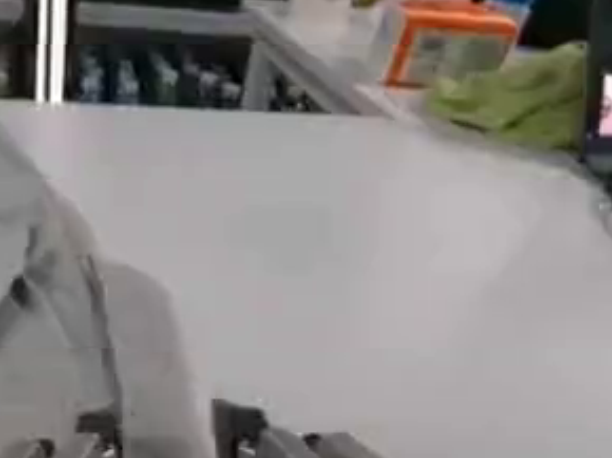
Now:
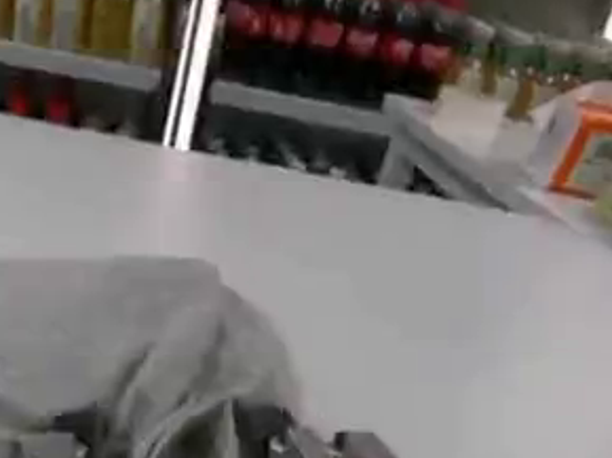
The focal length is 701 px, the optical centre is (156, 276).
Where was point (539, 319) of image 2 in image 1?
[364, 221]
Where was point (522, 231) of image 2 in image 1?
[365, 136]
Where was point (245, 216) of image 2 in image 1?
[115, 165]
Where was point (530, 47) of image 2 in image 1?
out of view
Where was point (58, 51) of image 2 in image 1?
out of view
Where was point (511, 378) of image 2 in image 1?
[337, 279]
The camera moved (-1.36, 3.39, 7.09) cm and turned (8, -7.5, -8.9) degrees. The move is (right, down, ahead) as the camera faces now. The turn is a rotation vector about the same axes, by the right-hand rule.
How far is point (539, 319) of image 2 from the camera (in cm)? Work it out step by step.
In image 1: (364, 221)
Lens distortion: small
Corrected for the turn = (364, 221) rotated by (-8, 7.5, 8.9) degrees = (467, 360)
Disparity in x = 467 - 539 = -72 px
Pixels from centre = 467 - 156 = 311 px
Depth = (focal length * move right - pixels from centre * move ahead) / disparity = (701 * (-1.36) - 311 * 7.09) / (-72) = (-953.36 - 2204.99) / (-72) = -3158.35 / (-72) = 43.9 cm
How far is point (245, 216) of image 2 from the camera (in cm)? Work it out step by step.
In image 1: (115, 165)
Lens distortion: small
Corrected for the turn = (115, 165) rotated by (-8, 7.5, 8.9) degrees = (217, 266)
Disparity in y = 266 - 216 = 50 px
Pixels from centre = 266 - 276 = -10 px
Depth = (focal length * move down - pixels from centre * move ahead) / disparity = (701 * 3.39 - (-10) * 7.09) / 50 = (2376.39 - (-70.9)) / 50 = 2447.29 / 50 = 48.9 cm
